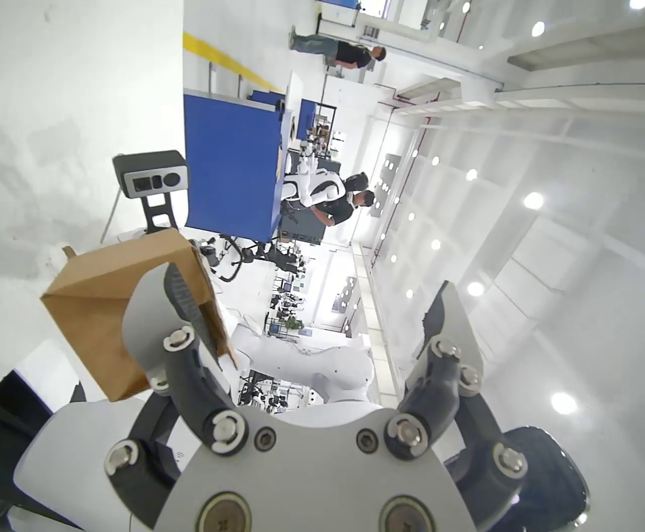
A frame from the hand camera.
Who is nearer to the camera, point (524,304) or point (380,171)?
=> point (524,304)
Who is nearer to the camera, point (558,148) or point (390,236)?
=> point (558,148)
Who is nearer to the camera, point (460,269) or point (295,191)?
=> point (295,191)
